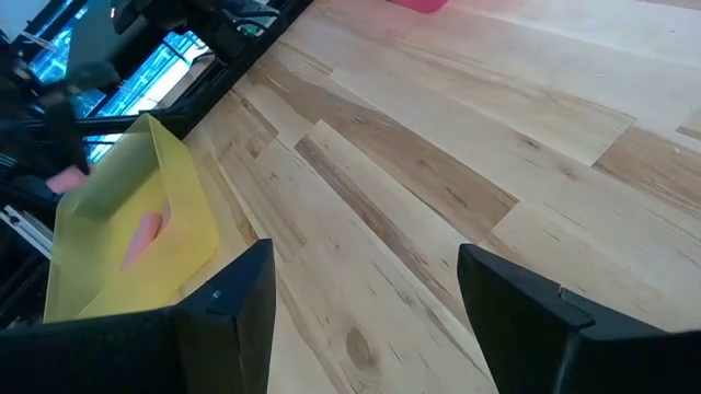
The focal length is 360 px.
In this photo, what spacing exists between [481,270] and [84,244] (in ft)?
1.792

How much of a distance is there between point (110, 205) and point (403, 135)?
46.5 centimetres

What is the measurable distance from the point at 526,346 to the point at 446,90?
0.935ft

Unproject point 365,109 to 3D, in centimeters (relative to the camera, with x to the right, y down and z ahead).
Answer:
(0.8, -9.0, 36.6)

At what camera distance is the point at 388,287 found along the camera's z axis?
26.3cm

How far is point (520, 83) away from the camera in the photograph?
286 millimetres

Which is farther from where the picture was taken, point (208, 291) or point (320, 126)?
point (320, 126)

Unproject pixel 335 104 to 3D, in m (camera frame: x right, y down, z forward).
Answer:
(-0.024, -0.104, 0.395)

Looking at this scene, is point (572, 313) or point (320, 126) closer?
point (572, 313)

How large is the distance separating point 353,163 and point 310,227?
72 mm

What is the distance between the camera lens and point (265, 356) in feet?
0.285

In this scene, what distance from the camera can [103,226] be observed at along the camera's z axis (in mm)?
520

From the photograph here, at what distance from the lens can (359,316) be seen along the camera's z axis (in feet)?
0.865

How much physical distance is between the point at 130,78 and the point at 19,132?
1.798 feet

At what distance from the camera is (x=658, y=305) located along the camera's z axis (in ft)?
0.597

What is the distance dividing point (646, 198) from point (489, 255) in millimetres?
176

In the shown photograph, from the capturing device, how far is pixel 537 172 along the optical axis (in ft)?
0.808

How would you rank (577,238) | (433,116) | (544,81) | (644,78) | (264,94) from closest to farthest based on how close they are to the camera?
(577,238) → (644,78) → (544,81) → (433,116) → (264,94)

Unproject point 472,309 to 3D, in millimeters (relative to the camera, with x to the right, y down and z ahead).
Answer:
(31, 30, 97)

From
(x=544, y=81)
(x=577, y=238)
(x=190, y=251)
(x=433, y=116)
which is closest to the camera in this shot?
(x=577, y=238)

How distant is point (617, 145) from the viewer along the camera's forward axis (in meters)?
0.228

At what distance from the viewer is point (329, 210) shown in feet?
1.074

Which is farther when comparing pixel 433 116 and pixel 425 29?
pixel 425 29
